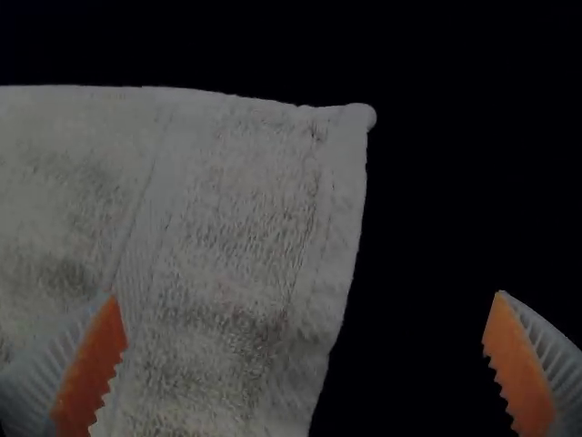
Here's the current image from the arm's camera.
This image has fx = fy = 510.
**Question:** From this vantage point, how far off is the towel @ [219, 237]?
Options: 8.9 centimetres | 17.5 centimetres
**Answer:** 17.5 centimetres

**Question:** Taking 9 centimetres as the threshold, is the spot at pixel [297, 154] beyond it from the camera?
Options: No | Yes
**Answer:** Yes

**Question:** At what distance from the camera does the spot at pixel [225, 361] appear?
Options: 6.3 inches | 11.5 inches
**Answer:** 6.3 inches

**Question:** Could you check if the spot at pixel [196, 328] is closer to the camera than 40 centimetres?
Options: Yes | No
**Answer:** Yes

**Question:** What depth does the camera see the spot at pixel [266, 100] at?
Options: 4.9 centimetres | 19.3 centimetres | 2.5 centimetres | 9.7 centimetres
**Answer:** 19.3 centimetres

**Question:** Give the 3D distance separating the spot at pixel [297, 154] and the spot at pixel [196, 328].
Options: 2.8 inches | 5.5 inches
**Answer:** 2.8 inches

